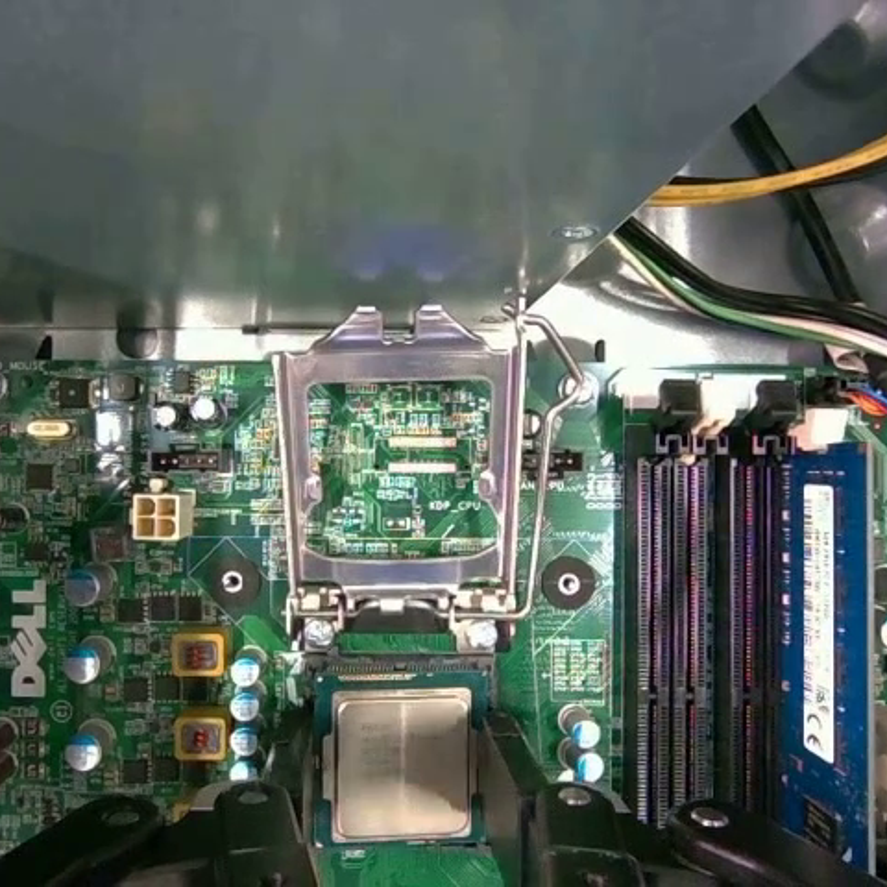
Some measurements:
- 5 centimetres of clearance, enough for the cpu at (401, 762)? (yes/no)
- Yes.
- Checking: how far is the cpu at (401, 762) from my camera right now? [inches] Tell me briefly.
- In this image, the depth of the cpu at (401, 762) is roughly 6.1 inches.
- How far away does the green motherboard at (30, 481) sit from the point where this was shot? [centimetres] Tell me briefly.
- The green motherboard at (30, 481) sits 16.6 centimetres from the camera.
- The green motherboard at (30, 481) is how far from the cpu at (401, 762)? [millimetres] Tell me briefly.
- Going straight from the cpu at (401, 762) to the green motherboard at (30, 481) covers 103 millimetres.
